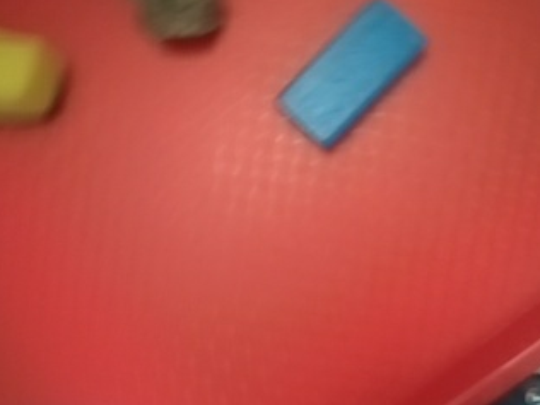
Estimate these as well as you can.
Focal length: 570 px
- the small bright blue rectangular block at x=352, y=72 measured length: 2.5 inches
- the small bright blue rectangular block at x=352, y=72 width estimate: 1.2 inches
